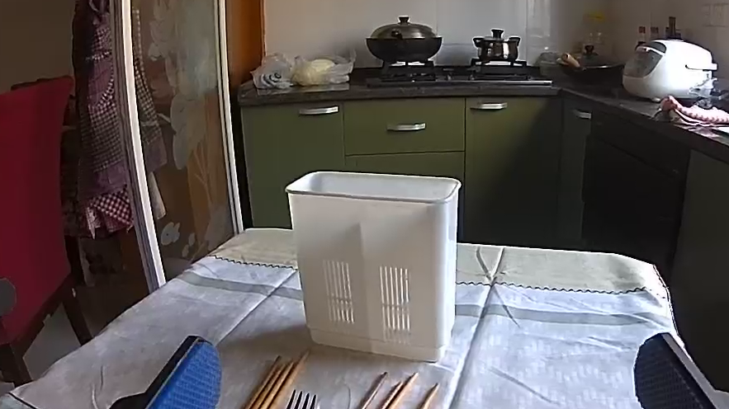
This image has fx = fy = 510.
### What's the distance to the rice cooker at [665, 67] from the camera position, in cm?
150.3 centimeters

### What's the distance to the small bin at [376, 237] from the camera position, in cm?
41.3 centimeters

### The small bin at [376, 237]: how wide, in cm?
14.0 centimeters

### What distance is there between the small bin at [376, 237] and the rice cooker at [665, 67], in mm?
1461 millimeters

